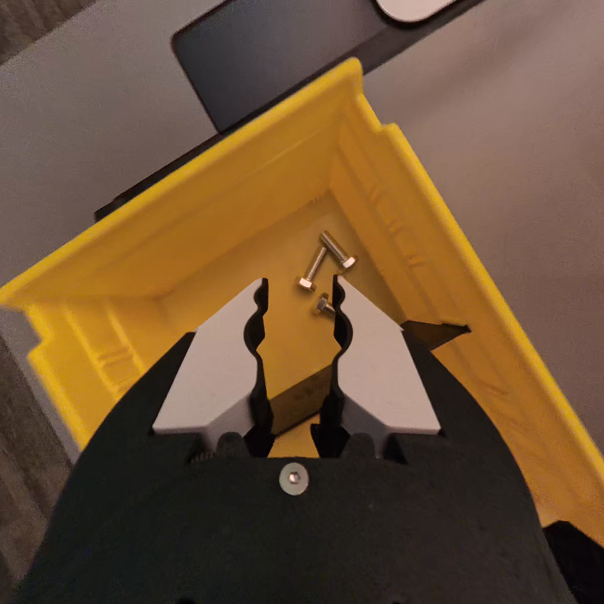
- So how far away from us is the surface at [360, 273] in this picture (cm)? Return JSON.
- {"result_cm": 21.7}
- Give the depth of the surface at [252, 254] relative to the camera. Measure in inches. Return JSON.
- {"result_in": 8.8}
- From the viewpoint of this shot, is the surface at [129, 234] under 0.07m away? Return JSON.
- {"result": false}
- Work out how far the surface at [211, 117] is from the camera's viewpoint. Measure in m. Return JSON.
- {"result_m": 0.223}
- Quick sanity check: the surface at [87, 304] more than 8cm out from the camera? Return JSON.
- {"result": true}
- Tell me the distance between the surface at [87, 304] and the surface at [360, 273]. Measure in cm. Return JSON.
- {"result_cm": 19.9}
